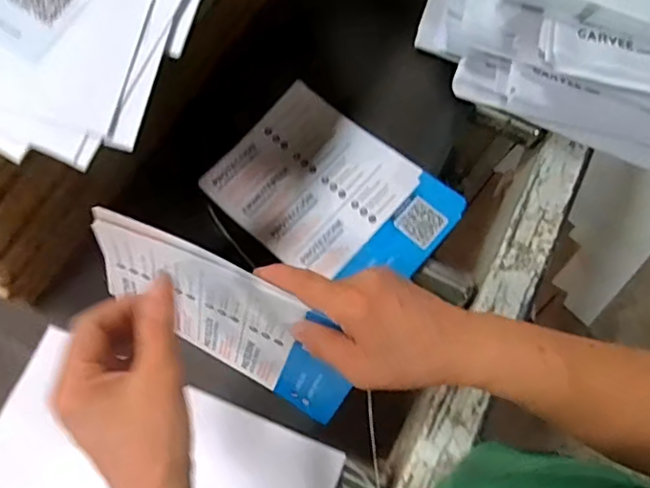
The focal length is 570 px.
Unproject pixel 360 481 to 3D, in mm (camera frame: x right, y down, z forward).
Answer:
(30, 204, 487)

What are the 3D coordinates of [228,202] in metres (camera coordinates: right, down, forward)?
(-0.092, -0.040, 0.537)

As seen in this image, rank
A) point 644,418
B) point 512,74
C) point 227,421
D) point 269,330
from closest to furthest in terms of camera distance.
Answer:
point 644,418
point 269,330
point 227,421
point 512,74

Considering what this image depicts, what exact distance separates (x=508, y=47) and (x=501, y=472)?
13.98 inches

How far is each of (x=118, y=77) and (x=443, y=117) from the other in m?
0.36

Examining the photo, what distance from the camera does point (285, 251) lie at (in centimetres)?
52.6

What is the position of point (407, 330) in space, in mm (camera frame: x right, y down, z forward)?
(48, 50, 331)

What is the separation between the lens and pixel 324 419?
47.6 cm

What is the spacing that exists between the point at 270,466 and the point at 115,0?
36.8 centimetres

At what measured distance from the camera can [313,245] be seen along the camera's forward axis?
52.9cm

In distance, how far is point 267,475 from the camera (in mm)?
467

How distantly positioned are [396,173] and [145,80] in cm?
28.0

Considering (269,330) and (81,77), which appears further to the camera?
(269,330)

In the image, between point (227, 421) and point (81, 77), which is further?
point (227, 421)

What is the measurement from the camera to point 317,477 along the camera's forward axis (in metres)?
0.47

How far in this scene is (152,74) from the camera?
34.5 cm

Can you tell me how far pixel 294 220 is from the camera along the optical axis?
0.54 meters

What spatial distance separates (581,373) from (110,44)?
34.4 cm

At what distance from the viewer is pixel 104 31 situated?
34.2 cm

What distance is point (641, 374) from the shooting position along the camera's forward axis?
339mm

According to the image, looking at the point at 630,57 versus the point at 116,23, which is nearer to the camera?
the point at 116,23

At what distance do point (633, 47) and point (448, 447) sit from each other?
0.37 m

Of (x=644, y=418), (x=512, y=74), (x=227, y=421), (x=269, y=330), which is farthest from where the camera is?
(x=512, y=74)
